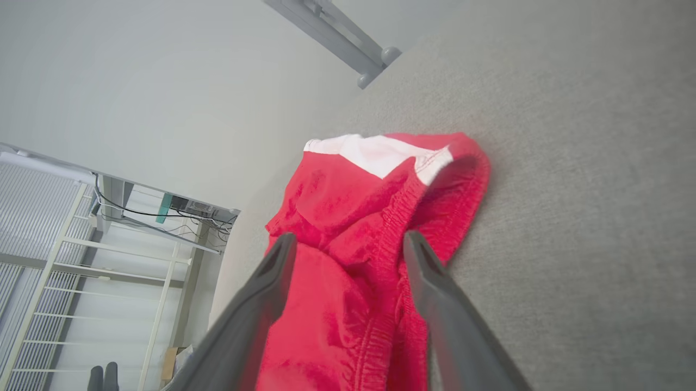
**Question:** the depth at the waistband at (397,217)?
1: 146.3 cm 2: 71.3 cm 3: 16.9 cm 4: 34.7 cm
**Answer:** 3

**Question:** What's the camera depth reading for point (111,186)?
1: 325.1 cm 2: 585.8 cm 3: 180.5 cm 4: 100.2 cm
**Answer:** 4

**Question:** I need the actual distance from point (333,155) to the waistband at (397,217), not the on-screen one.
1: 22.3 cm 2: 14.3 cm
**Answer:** 2

